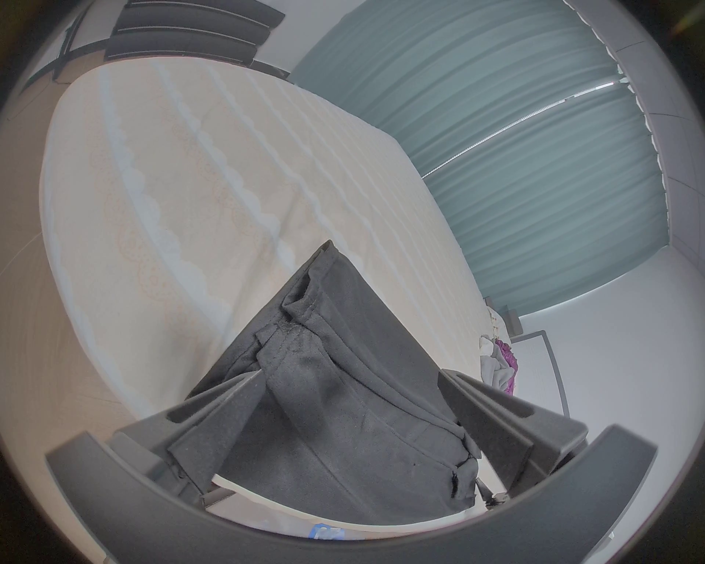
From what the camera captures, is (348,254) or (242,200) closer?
(242,200)

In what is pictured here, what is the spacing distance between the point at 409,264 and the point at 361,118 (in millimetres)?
1717

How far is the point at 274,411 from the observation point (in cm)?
10.1

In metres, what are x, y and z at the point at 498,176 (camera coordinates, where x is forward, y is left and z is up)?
(1.134, -1.143, 0.823)

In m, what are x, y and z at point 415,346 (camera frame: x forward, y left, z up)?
(0.247, -0.087, -0.088)

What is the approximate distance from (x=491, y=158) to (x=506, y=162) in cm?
12.9

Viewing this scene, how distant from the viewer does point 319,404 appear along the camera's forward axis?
0.396ft

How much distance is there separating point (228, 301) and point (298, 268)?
2.66 inches

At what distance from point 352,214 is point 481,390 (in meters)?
0.26

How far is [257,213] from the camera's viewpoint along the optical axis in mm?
148

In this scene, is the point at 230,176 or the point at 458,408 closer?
the point at 458,408

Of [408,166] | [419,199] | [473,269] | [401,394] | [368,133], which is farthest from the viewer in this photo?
[473,269]

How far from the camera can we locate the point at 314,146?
0.27 meters

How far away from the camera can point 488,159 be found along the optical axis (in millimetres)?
1102

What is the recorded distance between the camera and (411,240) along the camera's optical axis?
16.68 inches

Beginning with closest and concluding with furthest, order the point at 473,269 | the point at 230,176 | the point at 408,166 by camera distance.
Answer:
the point at 230,176 → the point at 408,166 → the point at 473,269

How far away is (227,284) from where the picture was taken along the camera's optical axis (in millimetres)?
114

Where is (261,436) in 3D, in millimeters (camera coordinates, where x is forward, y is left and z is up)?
(88, 54, -92)

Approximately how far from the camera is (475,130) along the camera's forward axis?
3.415 feet

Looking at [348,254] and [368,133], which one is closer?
[348,254]

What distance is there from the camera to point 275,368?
11.2 centimetres

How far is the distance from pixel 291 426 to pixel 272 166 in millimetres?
240

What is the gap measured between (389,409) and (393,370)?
42mm
